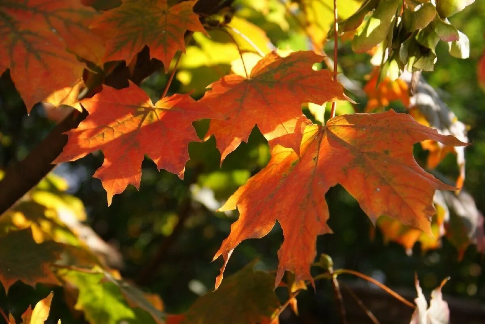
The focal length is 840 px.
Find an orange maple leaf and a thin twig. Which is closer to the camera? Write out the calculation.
Orange maple leaf: pixel (329, 166), depth ≈ 43.0 cm
Thin twig: pixel (374, 282), depth ≈ 52.1 cm
Compare the depths: 43.0 < 52.1
Closer to the camera: orange maple leaf
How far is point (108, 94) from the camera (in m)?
0.474
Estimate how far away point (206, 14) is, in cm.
52.3
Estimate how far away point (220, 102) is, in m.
0.475
